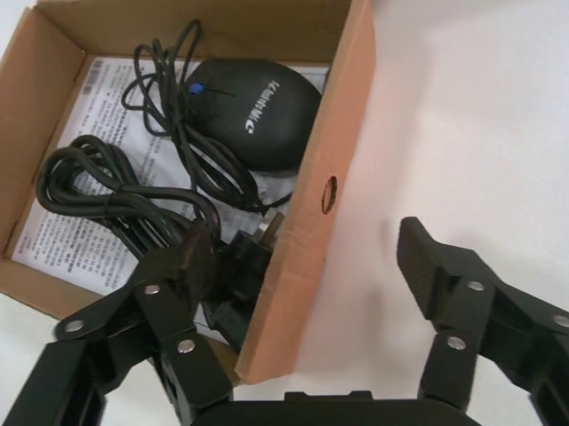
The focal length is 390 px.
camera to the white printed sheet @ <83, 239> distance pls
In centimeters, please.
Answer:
About 26 cm.
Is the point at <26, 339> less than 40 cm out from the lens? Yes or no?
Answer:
Yes
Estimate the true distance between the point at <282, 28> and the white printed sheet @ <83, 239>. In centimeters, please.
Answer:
Somewhere around 19 cm.
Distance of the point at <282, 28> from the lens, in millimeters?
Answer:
It's about 215 mm away.
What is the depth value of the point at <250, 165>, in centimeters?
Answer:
I'd say 21 cm.
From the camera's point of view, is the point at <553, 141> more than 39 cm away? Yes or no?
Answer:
No
